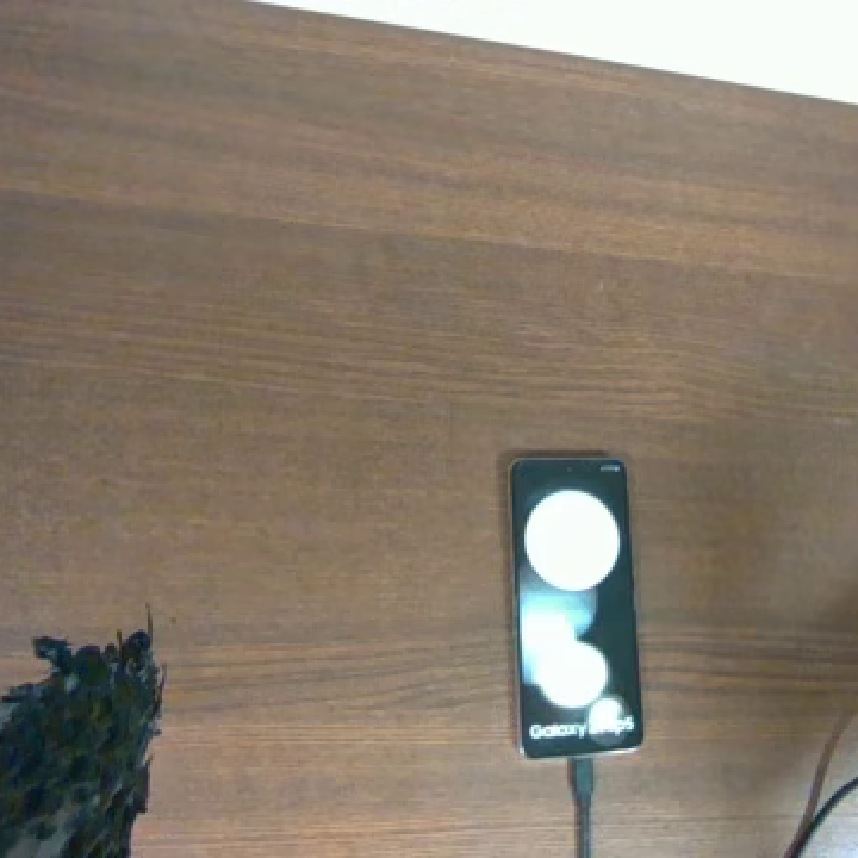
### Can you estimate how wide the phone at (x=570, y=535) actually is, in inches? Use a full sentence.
To grasp the phone at (x=570, y=535), the gripper must open about 2.8 inches.

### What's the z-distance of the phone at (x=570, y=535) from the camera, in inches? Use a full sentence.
The phone at (x=570, y=535) sits 17.7 inches from the camera.

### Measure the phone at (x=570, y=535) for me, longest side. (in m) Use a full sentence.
Measured along its longest side, the phone at (x=570, y=535) is about 0.165 metres.

